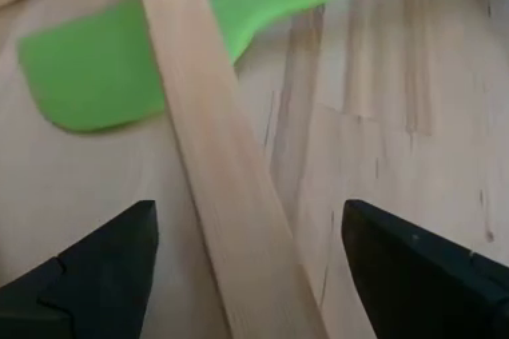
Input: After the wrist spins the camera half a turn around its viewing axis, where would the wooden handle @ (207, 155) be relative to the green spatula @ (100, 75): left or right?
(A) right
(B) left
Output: (B)
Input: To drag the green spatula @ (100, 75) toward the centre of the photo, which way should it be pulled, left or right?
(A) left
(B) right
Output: (B)
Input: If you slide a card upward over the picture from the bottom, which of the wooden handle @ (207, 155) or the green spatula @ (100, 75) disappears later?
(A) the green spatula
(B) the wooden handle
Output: (A)
